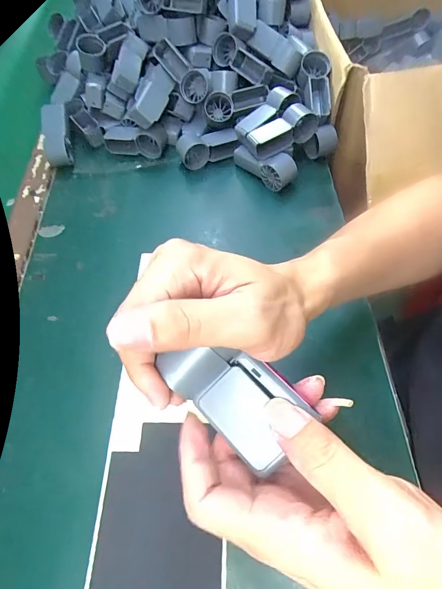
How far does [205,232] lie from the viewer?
0.45 m

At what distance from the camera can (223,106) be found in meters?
0.53

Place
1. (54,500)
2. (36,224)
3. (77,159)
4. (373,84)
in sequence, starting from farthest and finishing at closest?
(77,159) > (36,224) > (373,84) > (54,500)

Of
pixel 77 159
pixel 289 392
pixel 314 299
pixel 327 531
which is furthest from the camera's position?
pixel 77 159

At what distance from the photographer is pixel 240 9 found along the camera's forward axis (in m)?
0.52

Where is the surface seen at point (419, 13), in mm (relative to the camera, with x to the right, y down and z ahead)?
(426, -602, 756)

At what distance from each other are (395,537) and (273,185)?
40.9 cm

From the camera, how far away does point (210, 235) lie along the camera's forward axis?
443 millimetres

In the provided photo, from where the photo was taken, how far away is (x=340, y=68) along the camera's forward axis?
1.598 feet

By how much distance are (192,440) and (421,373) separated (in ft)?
0.71

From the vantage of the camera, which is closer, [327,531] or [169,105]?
[327,531]

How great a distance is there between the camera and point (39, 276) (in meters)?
0.43

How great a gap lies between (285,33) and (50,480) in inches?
25.42

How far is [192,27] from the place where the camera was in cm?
51.7

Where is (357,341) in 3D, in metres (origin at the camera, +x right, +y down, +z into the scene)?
(0.143, 0.049, 0.371)

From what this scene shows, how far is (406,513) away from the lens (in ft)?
0.45

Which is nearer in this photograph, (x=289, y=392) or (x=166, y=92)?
(x=289, y=392)

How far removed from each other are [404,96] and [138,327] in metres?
0.45

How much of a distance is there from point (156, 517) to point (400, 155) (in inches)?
18.87

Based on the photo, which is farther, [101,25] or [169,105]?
[101,25]

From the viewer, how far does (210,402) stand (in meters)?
0.18

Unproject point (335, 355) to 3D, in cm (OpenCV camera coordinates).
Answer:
(12.0, 6.4, 37.1)

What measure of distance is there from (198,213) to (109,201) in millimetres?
131
